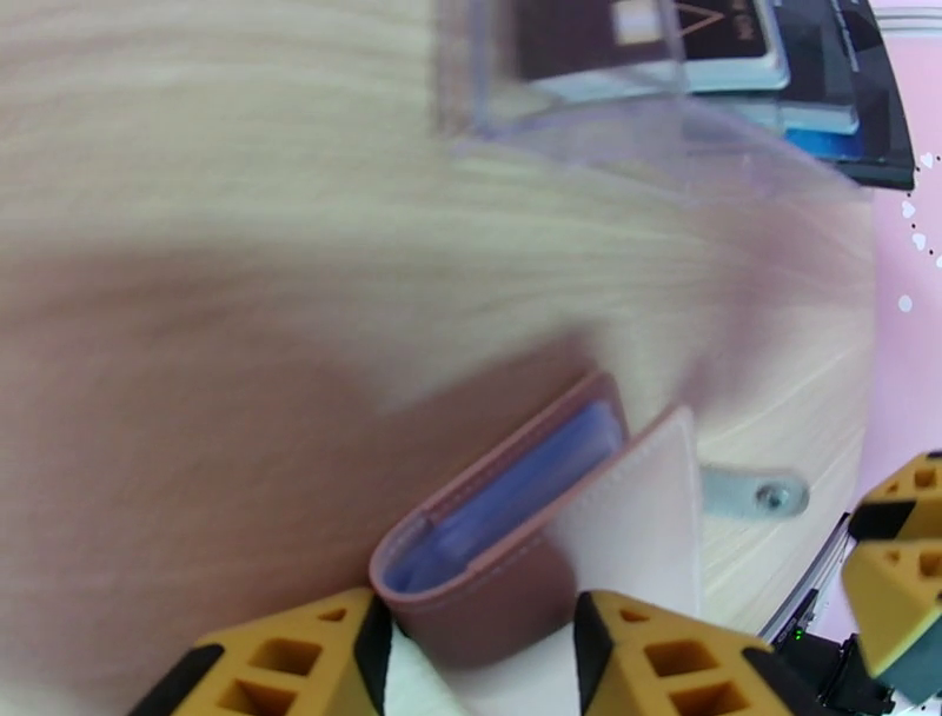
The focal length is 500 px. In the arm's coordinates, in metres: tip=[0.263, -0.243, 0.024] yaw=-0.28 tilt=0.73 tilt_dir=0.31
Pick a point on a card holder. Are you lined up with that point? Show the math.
Card holder: pixel (554, 518)
Where the gripper would land if lowered straight down: (486, 610)
Error right in the image: about 0.007 m
Error up in the image: about 0.022 m
Image right, in the arm's axes = (cos(yaw), sin(yaw)) = (cos(-0.28), sin(-0.28)) = (0.961, -0.276)
Image up, in the arm's axes = (-sin(yaw), cos(yaw)) = (0.276, 0.961)
Move = error right * image right + error up * image up = 0.007 * (0.961, -0.276) + 0.022 * (0.276, 0.961) = (0.013, 0.019) m
New position = tip + move = (0.263, -0.243) + (0.013, 0.019) = (0.276, -0.224) m
Distance to move = sqrt(0.013^2 + 0.019^2) = 0.023 m
Lined up (within 0.02 m)? 0.023 >= 0.02, so no
